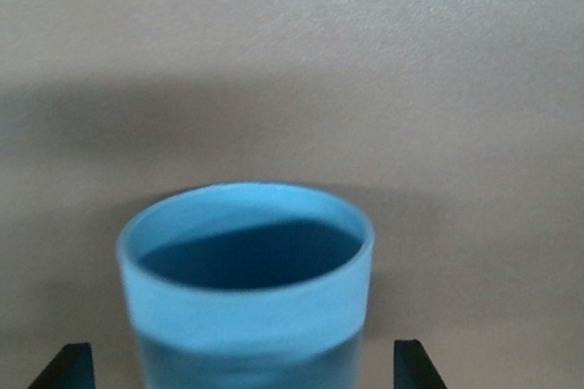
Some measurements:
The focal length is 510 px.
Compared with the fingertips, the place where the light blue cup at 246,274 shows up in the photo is higher.
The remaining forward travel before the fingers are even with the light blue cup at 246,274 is 0.043 metres.
